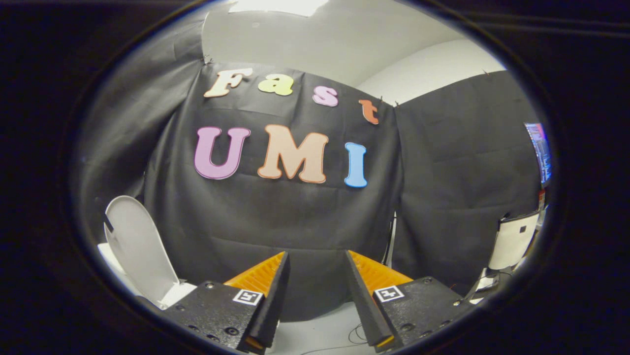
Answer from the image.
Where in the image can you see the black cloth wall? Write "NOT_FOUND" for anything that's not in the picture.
(x=275, y=217)
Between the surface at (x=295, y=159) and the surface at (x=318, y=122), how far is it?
35.1 cm
